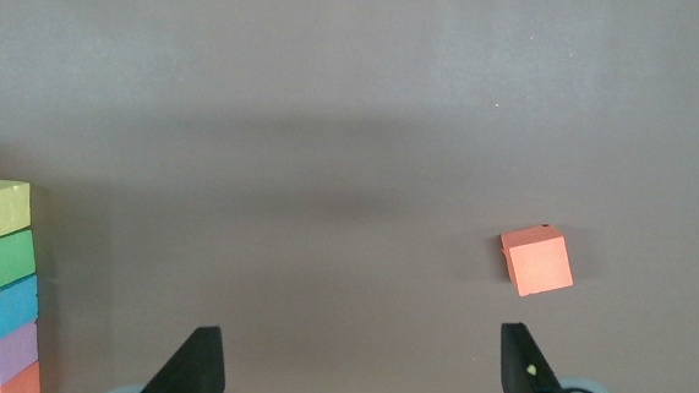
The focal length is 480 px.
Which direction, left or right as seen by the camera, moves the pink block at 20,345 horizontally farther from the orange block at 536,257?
Left.
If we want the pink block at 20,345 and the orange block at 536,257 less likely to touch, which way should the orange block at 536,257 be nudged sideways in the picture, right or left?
Right.
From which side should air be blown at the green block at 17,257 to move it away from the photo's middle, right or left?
Right.
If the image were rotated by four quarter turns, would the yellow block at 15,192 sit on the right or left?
Left.
